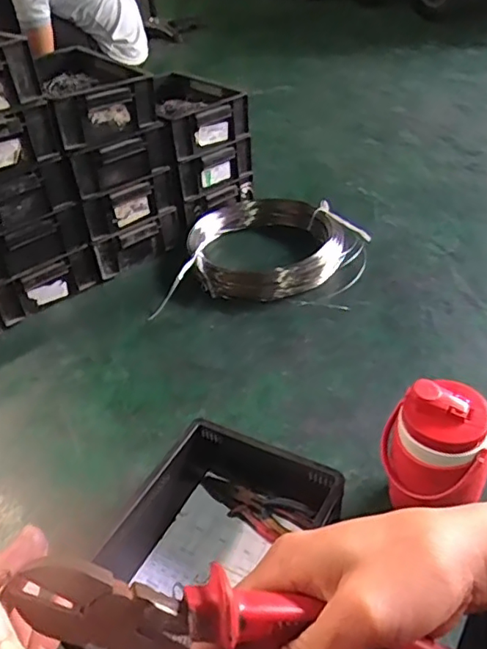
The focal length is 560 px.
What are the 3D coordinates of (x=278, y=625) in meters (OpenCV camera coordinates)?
(0.013, 0.116, 0.219)

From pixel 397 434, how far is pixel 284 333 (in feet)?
1.586

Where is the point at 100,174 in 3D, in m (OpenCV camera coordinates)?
(-0.321, -0.338, 1.254)

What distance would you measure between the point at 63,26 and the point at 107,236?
1117 mm

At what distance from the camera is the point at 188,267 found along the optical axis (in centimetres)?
130.5

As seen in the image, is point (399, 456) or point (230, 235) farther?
point (230, 235)

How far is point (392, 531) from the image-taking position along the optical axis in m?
0.236

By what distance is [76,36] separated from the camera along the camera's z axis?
6.514ft

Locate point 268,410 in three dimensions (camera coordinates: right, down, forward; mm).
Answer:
(45, 157, 1027)

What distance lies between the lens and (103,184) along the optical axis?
1.271 metres

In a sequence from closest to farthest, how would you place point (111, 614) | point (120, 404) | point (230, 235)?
point (111, 614) < point (120, 404) < point (230, 235)

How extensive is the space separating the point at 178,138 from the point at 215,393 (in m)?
0.652

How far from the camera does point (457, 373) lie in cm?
105.8

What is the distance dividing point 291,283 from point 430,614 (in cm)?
110.0

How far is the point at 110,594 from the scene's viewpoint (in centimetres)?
20.4

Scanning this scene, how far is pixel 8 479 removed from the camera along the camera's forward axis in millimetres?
977

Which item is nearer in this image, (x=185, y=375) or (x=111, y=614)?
(x=111, y=614)

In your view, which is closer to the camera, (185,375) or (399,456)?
(399,456)

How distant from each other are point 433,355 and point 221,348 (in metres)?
0.424

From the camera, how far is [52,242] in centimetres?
125.3

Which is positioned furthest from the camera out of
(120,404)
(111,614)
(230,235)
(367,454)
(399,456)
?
(230,235)

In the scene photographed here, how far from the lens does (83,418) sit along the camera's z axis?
3.500 feet

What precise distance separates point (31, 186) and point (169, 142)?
0.344m
